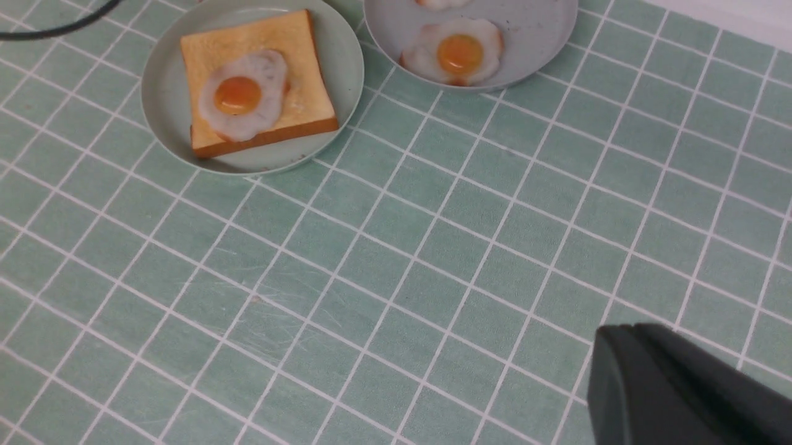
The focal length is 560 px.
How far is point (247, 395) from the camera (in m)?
0.40
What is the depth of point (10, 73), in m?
0.51
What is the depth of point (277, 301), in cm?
42.3
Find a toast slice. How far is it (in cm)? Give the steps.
Location: (281, 33)
Opposite edges: (190, 98), (320, 69)
Apparent span = sqrt((320 - 190)**2 + (98 - 69)**2) = 133 px
Actual span ~ 11.0 cm
Distance = focal length * actual span / apparent span = 560 * 11.0 / 133 = 46.3 cm
